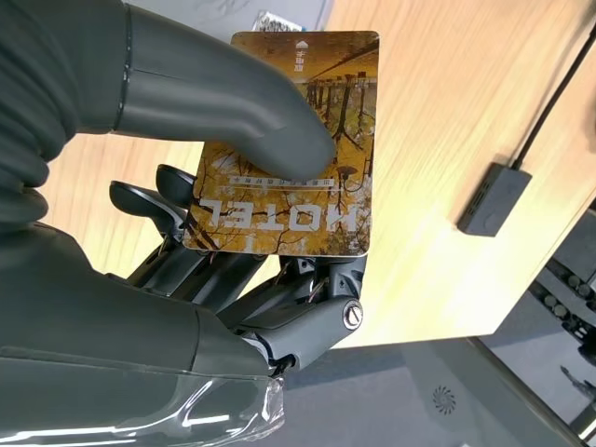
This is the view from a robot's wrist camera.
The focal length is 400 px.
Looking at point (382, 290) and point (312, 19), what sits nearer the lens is point (312, 19).
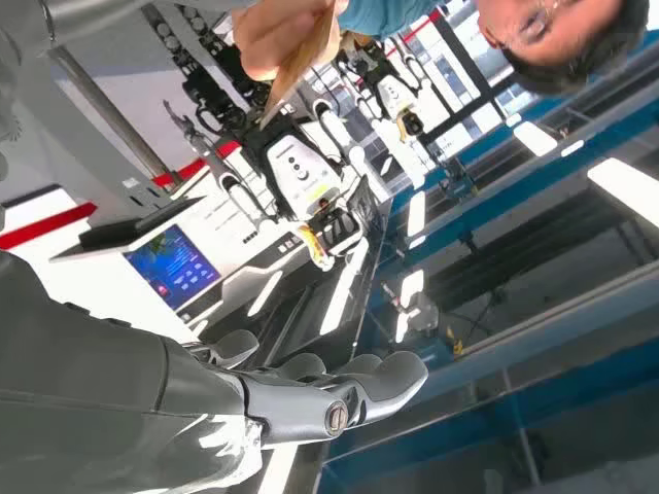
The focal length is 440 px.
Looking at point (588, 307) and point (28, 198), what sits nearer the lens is point (588, 307).
